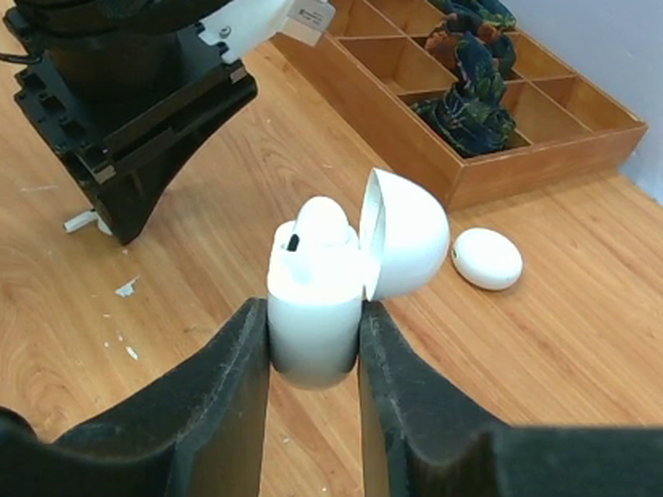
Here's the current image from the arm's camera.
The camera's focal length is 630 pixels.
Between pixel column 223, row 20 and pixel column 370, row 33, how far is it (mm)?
Roughly 333 mm.
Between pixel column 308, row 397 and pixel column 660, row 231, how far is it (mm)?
Roughly 384 mm.
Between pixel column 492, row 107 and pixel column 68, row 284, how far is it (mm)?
Roughly 313 mm.
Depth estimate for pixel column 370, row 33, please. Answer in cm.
I'd estimate 60.7 cm.
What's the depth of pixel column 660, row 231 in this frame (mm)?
The depth is 546 mm.
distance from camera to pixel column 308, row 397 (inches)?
Maybe 12.9 in.
